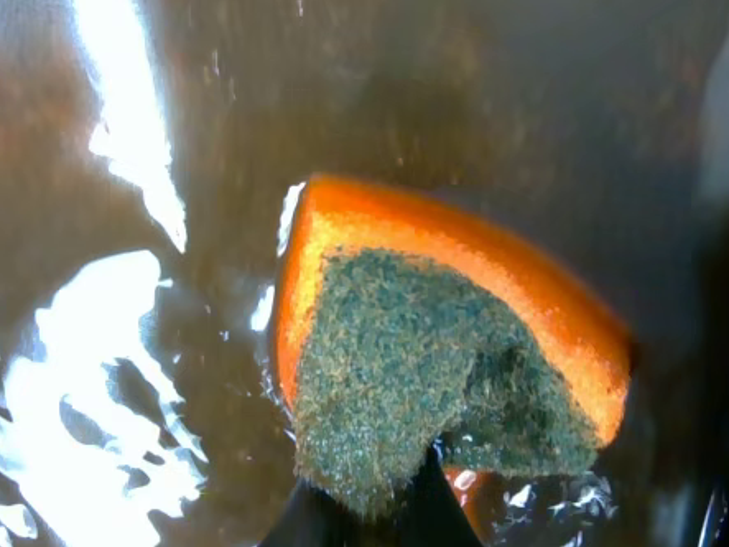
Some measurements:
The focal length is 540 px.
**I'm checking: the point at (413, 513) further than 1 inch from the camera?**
yep

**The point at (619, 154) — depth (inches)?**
3.1 inches

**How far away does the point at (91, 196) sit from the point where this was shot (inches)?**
3.4 inches

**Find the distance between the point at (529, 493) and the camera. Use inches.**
3.7 inches

